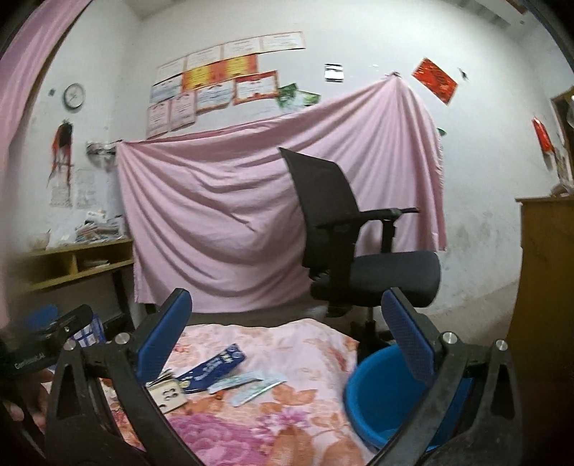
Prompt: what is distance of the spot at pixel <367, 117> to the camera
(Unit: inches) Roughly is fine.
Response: about 42 inches

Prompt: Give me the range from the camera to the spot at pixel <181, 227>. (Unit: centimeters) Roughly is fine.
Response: about 111 centimeters

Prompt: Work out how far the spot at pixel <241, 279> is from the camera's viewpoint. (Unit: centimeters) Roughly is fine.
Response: about 110 centimeters

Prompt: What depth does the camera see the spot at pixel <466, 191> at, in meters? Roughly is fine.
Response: about 1.04 meters

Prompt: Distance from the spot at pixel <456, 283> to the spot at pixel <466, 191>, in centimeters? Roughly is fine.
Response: about 60 centimeters

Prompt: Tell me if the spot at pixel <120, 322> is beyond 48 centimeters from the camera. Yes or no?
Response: yes

